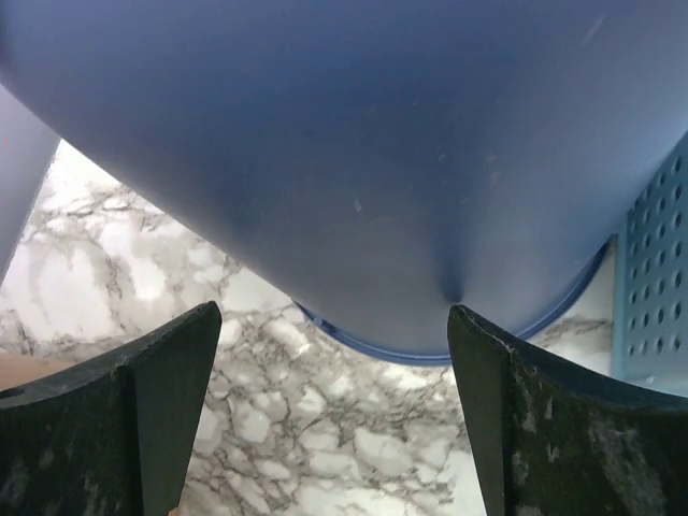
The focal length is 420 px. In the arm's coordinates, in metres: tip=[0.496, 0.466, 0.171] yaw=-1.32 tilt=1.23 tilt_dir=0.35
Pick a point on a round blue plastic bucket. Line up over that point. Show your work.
Round blue plastic bucket: at (402, 158)
Going straight down, the gripper lands at: (398, 360)
Offset right in the image ~ 0.037 m
Offset up in the image ~ 0.018 m
Image right, in the arm's axes = (cos(yaw), sin(yaw)) = (cos(-1.32), sin(-1.32)) = (0.248, -0.969)
Image up, in the arm's axes = (-sin(yaw), cos(yaw)) = (0.969, 0.248)
Move = offset right * image right + offset up * image up = 0.037 * (0.248, -0.969) + 0.018 * (0.969, 0.248) = (0.027, -0.031) m
Goal = tip + move = (0.496, 0.466) + (0.027, -0.031) = (0.523, 0.435) m
Distance to move = sqrt(0.027**2 + (-0.031)**2) = 0.041 m
Already lined up (within 0.02 m)? 0.041 >= 0.02, so no
